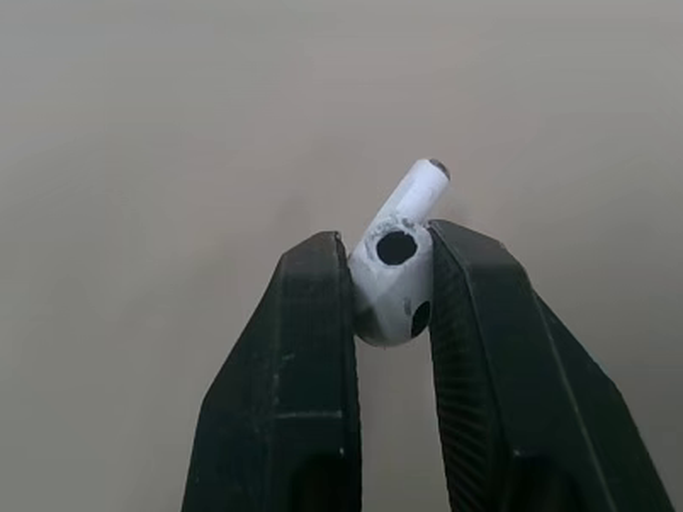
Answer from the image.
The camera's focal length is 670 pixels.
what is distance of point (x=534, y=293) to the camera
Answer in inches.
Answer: 2.9 in.
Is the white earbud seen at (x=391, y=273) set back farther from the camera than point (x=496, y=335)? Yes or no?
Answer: Yes.
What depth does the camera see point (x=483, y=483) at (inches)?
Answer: 2.6 in.
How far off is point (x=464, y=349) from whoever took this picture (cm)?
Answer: 7.2 cm.
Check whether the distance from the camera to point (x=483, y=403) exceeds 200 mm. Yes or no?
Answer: No.
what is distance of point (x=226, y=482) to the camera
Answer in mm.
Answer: 61 mm.
